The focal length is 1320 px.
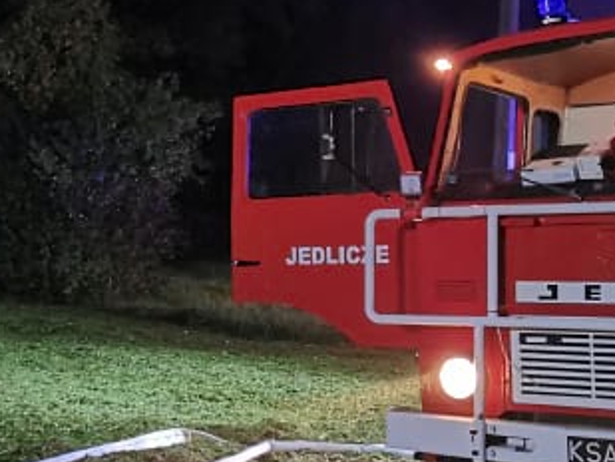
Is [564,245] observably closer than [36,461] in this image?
Yes

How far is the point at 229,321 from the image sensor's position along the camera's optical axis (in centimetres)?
1718

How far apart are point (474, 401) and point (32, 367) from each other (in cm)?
755

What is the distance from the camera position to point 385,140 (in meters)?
6.49

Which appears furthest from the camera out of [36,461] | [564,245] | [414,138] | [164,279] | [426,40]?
[426,40]

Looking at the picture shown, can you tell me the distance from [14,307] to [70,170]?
2.46 metres

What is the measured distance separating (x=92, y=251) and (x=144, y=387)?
7269mm

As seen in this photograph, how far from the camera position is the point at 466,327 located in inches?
207

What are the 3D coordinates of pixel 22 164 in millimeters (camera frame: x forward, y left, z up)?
(18195, 3989, 935)

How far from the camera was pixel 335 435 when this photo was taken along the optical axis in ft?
30.5

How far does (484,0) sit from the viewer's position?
39.2 m

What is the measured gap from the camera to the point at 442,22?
36939 mm

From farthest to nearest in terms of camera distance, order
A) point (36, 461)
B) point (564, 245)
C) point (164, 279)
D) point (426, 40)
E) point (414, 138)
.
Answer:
point (426, 40)
point (414, 138)
point (164, 279)
point (36, 461)
point (564, 245)

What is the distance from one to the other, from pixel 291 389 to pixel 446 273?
6.41m

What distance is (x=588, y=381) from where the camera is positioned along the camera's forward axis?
5037mm

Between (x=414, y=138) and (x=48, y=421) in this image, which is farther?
(x=414, y=138)

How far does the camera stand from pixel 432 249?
5396 mm

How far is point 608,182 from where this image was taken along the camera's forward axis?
208 inches

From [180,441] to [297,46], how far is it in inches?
897

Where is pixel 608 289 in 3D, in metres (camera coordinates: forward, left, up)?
(4.97, -1.10, -0.22)

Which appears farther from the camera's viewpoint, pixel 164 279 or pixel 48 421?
pixel 164 279

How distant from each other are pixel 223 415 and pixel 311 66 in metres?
22.0

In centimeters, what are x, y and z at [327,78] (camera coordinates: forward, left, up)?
(3125, -45, 359)
